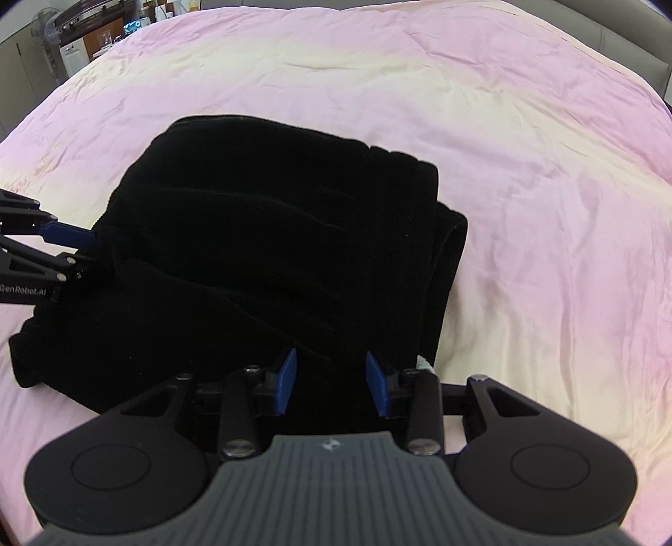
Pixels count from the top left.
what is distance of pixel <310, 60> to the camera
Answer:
Pixel <310, 60> is at a depth of 46 centimeters.
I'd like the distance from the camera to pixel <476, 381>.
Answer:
Seen from the camera, pixel <476, 381> lies at a depth of 9 centimeters.
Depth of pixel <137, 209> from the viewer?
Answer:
Pixel <137, 209> sits 19 centimeters from the camera.
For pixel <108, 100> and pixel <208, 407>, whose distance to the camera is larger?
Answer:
Between pixel <108, 100> and pixel <208, 407>, the greater distance from the camera belongs to pixel <108, 100>.
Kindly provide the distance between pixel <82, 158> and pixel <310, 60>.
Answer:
Pixel <310, 60> lies at a distance from pixel <82, 158> of about 42 centimeters.
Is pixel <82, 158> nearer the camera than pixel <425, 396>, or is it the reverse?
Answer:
Of pixel <82, 158> and pixel <425, 396>, the camera is closer to pixel <425, 396>.
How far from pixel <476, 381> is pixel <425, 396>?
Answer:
Pixel <425, 396> and pixel <476, 381> are 2 centimeters apart.
